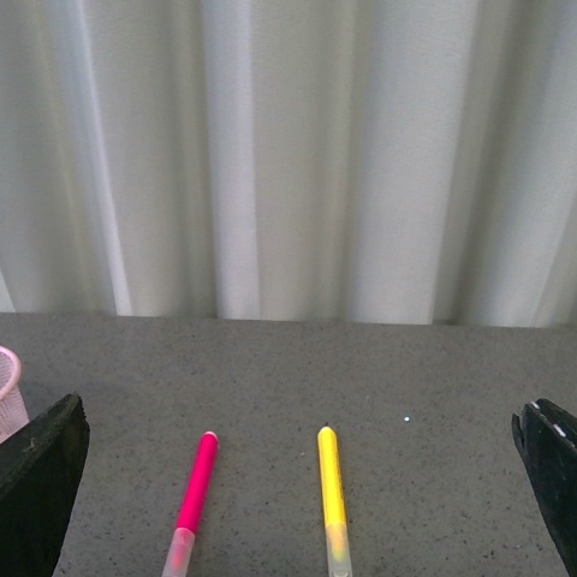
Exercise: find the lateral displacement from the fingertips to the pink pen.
Left by 60 millimeters
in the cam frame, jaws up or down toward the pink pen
Down
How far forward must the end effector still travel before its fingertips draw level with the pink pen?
138 millimeters
